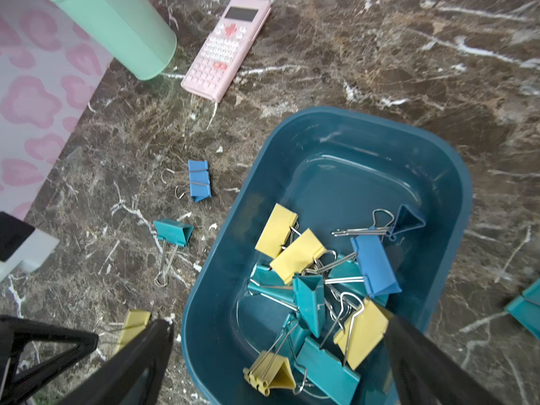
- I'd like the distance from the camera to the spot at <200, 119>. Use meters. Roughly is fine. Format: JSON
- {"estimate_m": 0.35}
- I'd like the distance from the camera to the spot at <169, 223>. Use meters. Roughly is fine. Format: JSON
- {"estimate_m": 0.30}
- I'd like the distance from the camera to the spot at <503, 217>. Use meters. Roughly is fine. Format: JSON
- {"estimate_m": 0.19}
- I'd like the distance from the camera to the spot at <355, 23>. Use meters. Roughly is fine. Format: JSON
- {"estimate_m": 0.29}
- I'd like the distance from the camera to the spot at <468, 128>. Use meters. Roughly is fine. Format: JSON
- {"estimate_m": 0.22}
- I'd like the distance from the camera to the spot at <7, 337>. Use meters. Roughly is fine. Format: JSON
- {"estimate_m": 0.15}
